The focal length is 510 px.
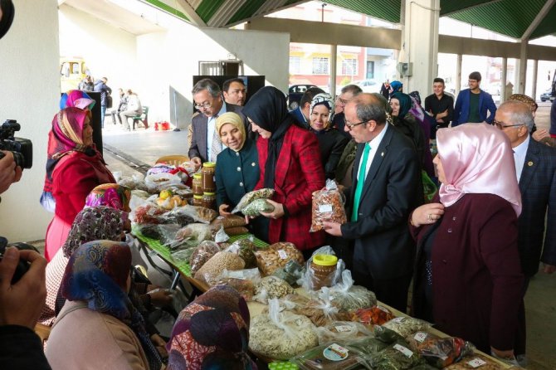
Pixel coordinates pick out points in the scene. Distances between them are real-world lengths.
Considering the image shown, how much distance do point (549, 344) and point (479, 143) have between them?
2195 millimetres

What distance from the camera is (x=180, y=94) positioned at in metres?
17.5

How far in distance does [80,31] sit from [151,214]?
62.4 ft

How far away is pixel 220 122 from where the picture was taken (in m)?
3.17

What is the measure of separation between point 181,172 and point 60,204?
1.45m

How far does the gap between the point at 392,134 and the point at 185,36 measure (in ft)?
50.2

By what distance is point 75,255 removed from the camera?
1647 millimetres

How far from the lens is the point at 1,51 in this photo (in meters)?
5.10

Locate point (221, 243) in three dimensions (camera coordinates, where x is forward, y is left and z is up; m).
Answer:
(2.92, 0.32, -0.33)

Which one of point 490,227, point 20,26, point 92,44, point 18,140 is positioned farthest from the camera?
point 92,44

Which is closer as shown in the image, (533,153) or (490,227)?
(490,227)

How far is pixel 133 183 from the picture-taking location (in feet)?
13.9

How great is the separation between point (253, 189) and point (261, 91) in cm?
62

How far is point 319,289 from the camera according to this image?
7.57 feet

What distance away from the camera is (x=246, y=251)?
2652 millimetres

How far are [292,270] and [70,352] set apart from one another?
1181 mm

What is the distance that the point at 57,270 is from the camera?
226cm

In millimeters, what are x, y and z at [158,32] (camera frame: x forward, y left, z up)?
(18141, 4210, 5384)

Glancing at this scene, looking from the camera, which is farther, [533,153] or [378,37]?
[378,37]

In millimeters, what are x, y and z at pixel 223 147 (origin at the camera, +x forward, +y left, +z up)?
(4422, 468, 325)

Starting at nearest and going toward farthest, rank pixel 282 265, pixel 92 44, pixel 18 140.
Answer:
1. pixel 18 140
2. pixel 282 265
3. pixel 92 44

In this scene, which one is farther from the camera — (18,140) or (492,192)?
(492,192)

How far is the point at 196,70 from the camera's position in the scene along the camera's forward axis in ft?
55.7
